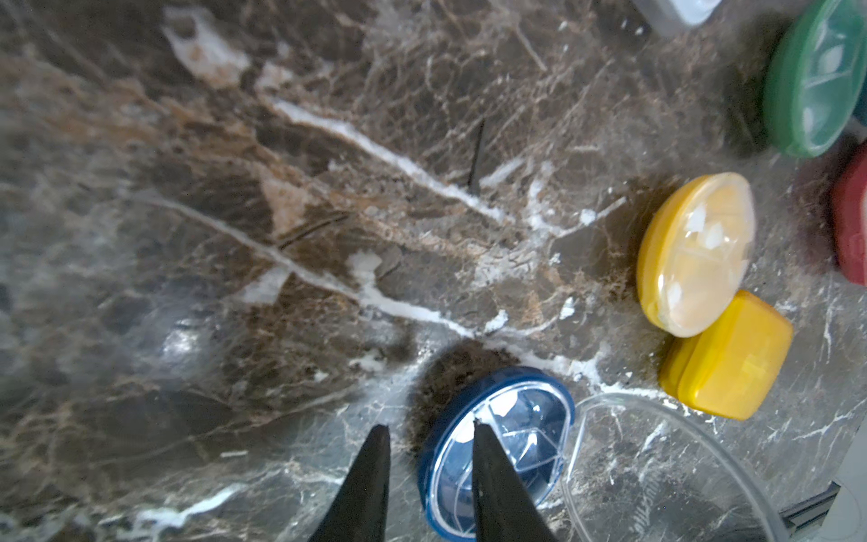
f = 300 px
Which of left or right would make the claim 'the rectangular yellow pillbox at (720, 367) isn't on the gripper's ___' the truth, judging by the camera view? left
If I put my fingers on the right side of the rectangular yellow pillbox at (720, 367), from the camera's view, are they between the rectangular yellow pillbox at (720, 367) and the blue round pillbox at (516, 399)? no
